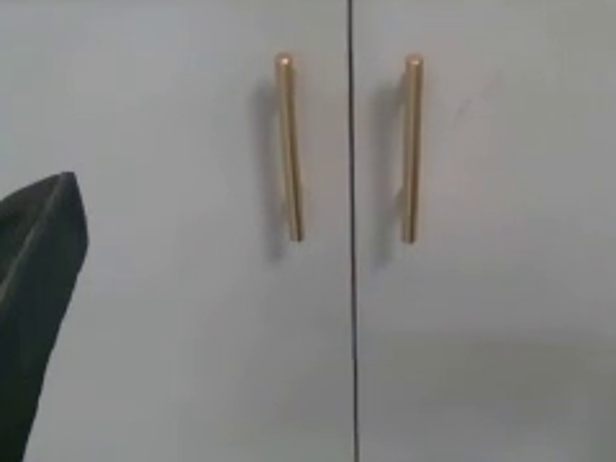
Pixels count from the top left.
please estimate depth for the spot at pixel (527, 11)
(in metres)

0.527 m or so.

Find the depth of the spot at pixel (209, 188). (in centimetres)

About 63.5 cm from the camera.

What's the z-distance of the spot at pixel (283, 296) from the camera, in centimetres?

I'd estimate 71.0 cm.

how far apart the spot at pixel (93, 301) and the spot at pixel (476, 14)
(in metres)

Roughly 0.397 m.

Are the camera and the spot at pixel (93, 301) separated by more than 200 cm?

No

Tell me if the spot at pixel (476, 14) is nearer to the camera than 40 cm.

No

